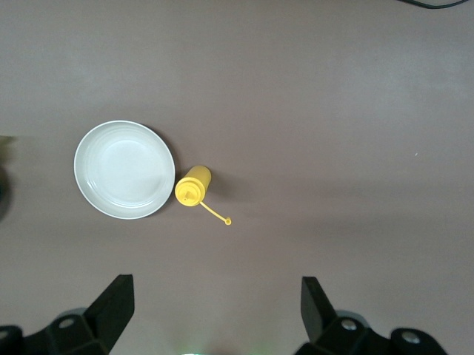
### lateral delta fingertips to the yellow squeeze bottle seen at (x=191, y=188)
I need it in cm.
Looks like 5.9 centimetres to the left.

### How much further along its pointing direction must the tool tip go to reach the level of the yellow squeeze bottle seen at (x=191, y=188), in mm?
Something like 278 millimetres.

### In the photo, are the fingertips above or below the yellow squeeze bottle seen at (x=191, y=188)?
The fingertips appear below the yellow squeeze bottle seen at (x=191, y=188) in the photo.

